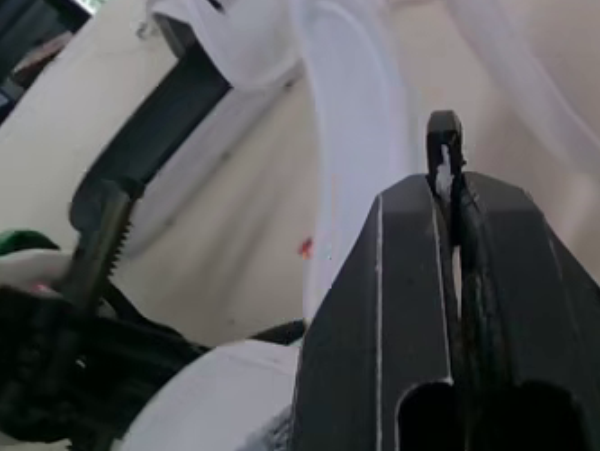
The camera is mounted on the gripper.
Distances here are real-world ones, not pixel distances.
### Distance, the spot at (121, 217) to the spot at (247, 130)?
The spot at (121, 217) and the spot at (247, 130) sit about 5.3 inches from each other.

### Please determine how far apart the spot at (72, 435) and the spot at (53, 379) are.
The spot at (53, 379) lies at a distance from the spot at (72, 435) of about 1.2 inches.

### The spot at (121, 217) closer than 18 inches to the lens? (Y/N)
Y

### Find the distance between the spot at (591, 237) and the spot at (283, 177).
Straight-line distance, the spot at (591, 237) to the spot at (283, 177): 6.4 inches.

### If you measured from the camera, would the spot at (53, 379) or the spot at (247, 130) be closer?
Comparing the spot at (53, 379) and the spot at (247, 130), the smaller distance from the camera belongs to the spot at (53, 379).

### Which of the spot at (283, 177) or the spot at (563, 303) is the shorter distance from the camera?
Of the spot at (563, 303) and the spot at (283, 177), the one nearer the lens is the spot at (563, 303).

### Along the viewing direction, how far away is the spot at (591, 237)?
Measured from the camera, the spot at (591, 237) is 7.4 inches away.

